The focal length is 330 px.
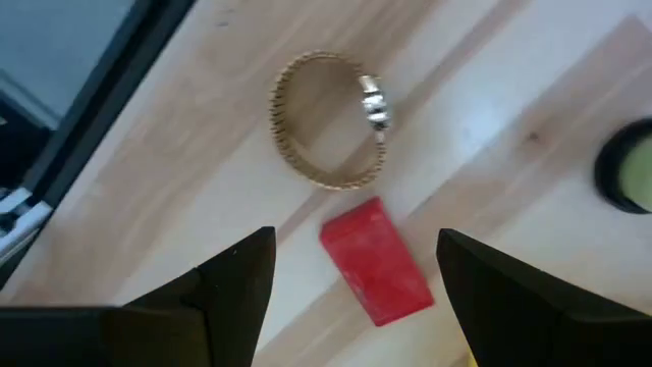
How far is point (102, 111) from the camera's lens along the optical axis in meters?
0.16

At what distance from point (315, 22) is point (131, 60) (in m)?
0.09

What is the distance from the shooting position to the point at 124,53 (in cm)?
15.3

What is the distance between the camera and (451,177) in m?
0.16

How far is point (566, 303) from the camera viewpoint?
6.1 cm

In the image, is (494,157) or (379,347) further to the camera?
(379,347)

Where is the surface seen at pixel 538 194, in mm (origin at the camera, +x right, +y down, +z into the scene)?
(105, 5, 163)

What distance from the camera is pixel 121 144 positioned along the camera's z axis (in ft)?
0.55

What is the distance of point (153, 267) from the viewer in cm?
18.9

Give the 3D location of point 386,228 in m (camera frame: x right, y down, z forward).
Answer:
(0.030, 0.022, 0.165)

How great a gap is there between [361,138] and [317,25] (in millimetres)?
54

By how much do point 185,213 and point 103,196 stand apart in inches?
1.80

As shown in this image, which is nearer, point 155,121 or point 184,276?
point 184,276

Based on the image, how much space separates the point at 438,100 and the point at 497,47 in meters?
0.03

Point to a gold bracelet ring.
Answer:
(328, 120)

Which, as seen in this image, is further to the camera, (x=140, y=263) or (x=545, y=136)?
(x=140, y=263)

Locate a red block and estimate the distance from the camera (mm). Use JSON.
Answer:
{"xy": [376, 261], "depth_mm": 167}

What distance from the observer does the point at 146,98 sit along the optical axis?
0.16m

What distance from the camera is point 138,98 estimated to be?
16.0cm
